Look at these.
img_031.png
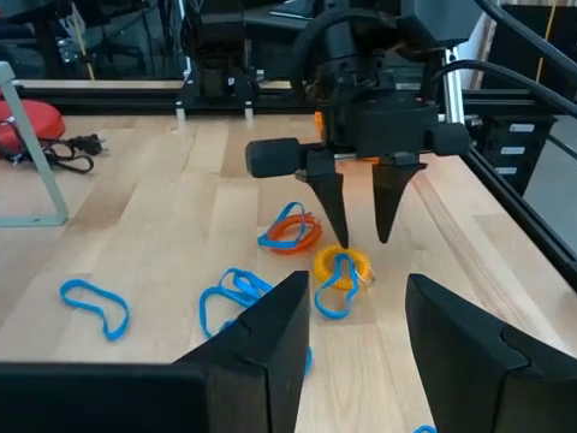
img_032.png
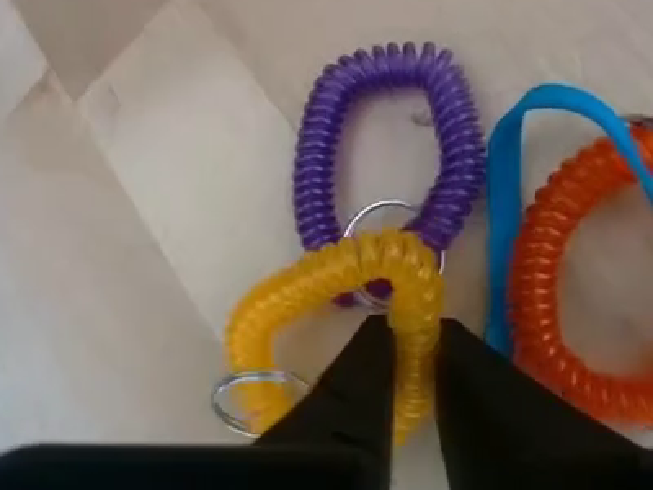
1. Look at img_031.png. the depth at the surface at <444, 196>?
The estimated depth of the surface at <444, 196> from the camera is 16.9 in.
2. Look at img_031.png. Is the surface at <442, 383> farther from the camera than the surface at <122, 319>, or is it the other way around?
Ranking the surface at <442, 383> and the surface at <122, 319> by depth, the farther comes out as the surface at <122, 319>.
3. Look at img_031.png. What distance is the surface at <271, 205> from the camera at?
From the lens, the surface at <271, 205> is about 16.3 in away.
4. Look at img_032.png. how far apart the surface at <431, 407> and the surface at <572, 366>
The straight-line distance between the surface at <431, 407> and the surface at <572, 366> is 1.0 in.
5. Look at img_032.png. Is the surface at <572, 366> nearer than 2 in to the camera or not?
no
